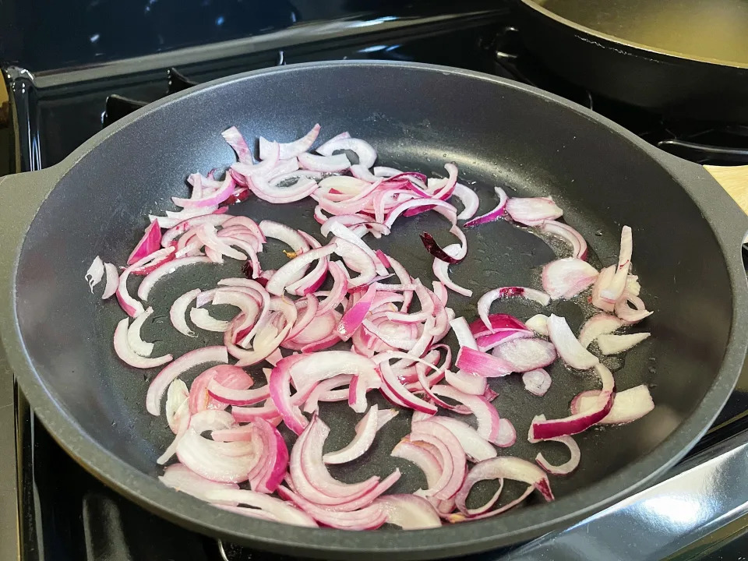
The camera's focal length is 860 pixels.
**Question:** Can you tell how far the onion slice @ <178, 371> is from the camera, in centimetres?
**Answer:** About 33.1 cm

